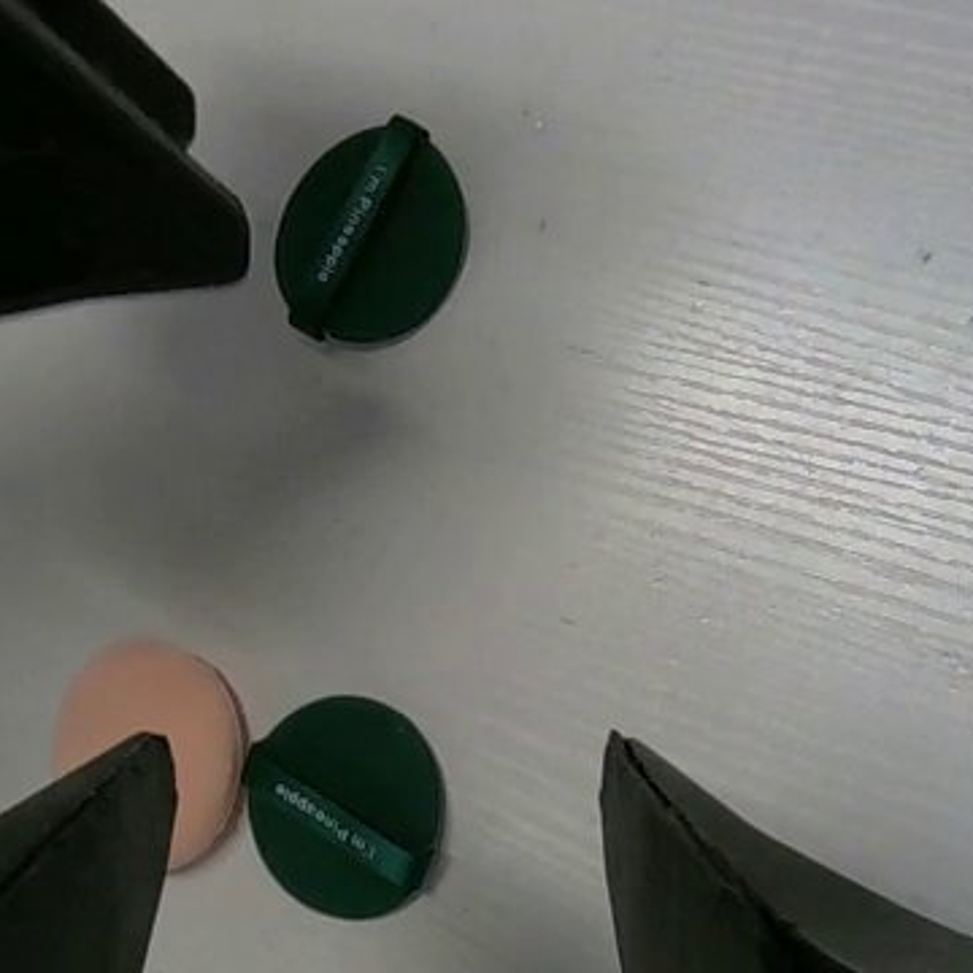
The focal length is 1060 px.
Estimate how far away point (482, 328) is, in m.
0.246
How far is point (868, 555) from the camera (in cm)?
20.9
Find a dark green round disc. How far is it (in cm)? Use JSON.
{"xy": [341, 782], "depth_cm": 25.1}
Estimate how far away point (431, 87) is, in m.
0.254
